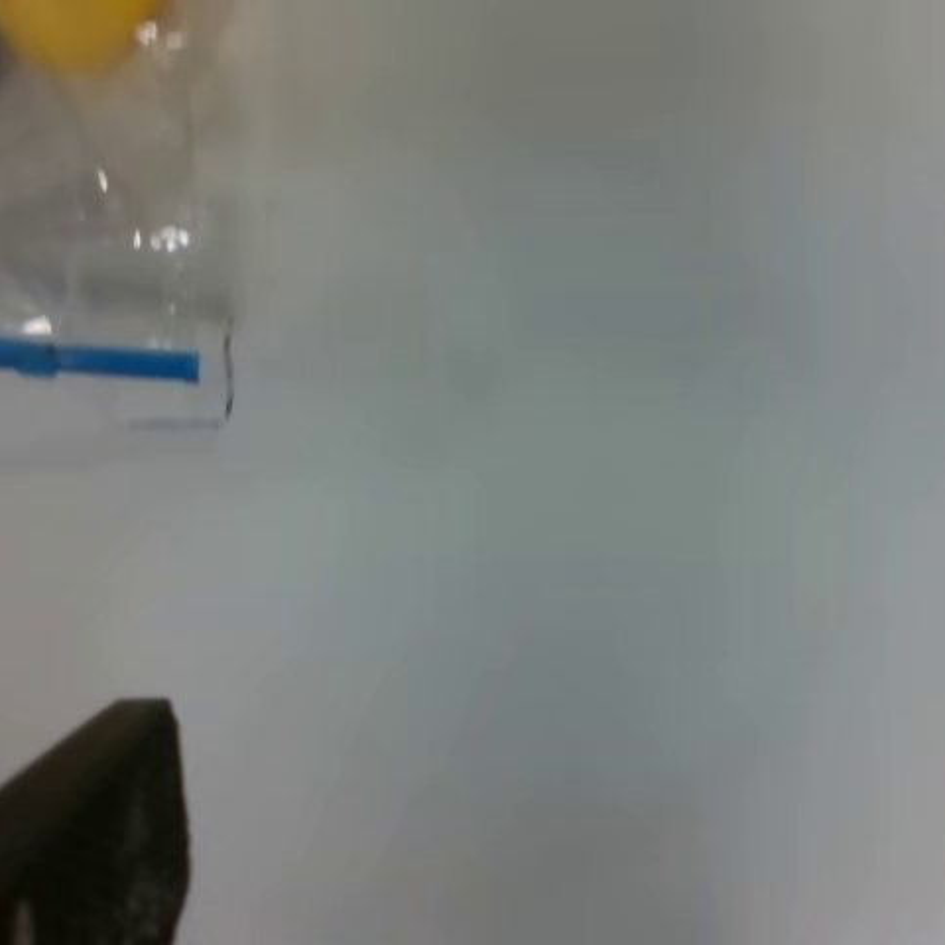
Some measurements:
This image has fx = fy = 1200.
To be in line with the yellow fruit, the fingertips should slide 0.161 m left.
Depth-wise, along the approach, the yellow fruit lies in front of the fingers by 0.356 m.
